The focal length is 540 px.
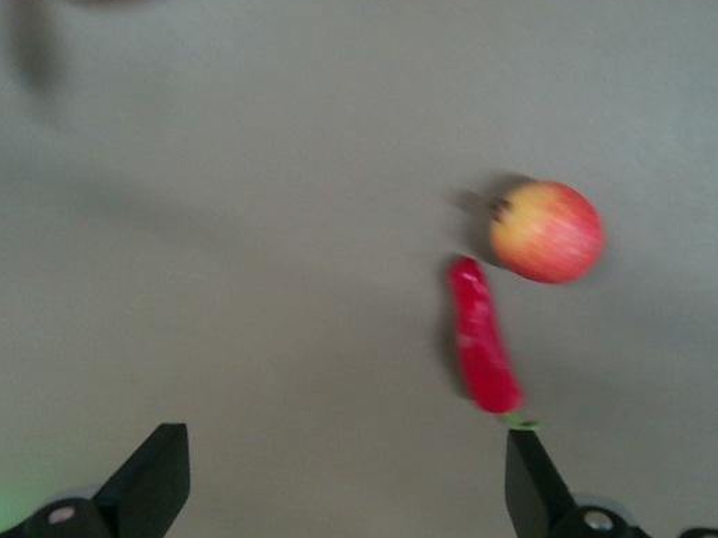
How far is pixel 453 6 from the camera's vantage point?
15.12 inches

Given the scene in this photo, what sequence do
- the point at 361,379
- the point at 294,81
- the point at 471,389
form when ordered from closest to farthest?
the point at 294,81 < the point at 471,389 < the point at 361,379

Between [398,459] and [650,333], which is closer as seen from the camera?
[650,333]

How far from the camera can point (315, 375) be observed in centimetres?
46.9

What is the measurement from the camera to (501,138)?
0.410 meters

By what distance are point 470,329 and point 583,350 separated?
0.114 meters

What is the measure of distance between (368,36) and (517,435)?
330 millimetres

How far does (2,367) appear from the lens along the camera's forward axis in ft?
1.549

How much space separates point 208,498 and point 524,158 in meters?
0.410

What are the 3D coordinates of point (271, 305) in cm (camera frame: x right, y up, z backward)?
(-7.2, -3.0, -45.2)

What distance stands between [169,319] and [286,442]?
0.490ft

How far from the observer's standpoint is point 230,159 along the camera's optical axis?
0.418 m

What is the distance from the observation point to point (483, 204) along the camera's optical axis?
1.394ft

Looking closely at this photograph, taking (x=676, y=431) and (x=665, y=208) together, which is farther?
(x=676, y=431)

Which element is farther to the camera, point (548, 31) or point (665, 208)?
point (665, 208)

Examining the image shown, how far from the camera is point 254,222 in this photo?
1.418 ft

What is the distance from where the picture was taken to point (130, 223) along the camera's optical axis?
43.4cm

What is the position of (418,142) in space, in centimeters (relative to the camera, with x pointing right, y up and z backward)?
(4.6, 9.7, -41.2)

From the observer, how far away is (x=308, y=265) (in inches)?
17.39

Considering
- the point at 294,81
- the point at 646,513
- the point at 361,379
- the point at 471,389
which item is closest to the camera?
the point at 294,81

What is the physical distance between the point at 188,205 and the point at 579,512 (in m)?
0.381

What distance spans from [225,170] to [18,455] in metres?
0.323

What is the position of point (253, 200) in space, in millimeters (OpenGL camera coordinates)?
(-83, 54, -427)
